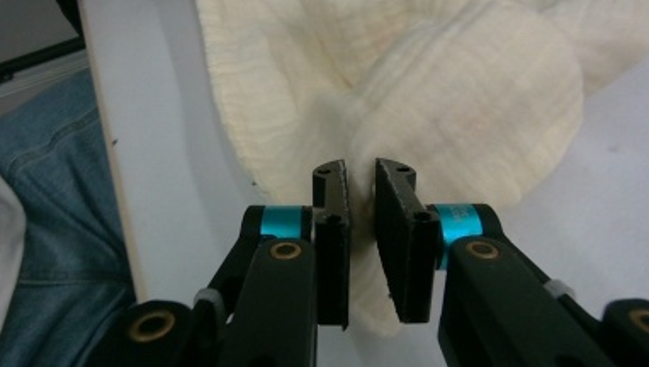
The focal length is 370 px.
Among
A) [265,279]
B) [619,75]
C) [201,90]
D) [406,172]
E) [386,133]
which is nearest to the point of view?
[265,279]

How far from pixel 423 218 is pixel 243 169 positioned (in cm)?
10.2

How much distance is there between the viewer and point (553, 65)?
0.12 metres

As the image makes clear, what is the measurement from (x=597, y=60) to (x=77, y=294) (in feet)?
1.04

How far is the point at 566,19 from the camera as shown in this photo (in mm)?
131

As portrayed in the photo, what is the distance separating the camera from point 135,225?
158 mm

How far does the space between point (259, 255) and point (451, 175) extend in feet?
0.26

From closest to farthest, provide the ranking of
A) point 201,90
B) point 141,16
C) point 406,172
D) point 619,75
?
1. point 406,172
2. point 619,75
3. point 201,90
4. point 141,16

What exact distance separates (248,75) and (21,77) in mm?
1456

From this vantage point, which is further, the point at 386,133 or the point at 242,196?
the point at 242,196

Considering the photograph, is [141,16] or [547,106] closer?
[547,106]

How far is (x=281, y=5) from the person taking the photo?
188 mm

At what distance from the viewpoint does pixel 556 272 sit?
12.7cm

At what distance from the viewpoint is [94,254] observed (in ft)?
0.88

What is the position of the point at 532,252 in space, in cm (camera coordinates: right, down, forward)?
(7.4, 2.5, 13.2)

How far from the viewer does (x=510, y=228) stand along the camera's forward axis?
13.1 cm

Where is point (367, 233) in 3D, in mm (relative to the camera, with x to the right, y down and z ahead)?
(13, 15, 109)

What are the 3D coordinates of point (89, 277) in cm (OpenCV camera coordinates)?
(-16.5, 6.6, 25.6)

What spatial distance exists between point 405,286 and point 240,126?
110 mm

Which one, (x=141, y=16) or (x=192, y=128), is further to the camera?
(x=141, y=16)

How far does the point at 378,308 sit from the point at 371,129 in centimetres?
5.6

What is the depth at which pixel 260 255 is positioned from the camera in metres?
0.07

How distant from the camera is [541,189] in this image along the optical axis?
5.60 inches
